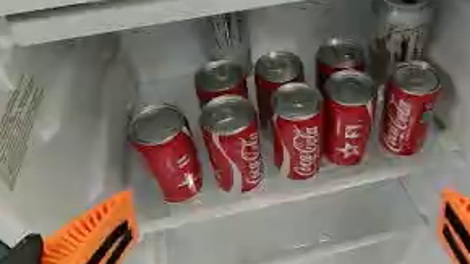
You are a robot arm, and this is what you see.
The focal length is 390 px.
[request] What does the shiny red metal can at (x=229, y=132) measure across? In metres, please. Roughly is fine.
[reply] Probably around 0.05 m.
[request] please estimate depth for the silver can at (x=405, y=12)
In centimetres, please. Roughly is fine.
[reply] Roughly 41 cm from the viewpoint.
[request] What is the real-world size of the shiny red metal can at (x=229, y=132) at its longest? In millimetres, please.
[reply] My estimate is 107 mm.
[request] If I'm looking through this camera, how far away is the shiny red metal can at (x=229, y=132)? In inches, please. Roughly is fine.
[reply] It's 14 in away.
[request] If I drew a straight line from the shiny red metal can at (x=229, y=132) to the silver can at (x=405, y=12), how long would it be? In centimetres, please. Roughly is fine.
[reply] About 23 cm, straight-line.
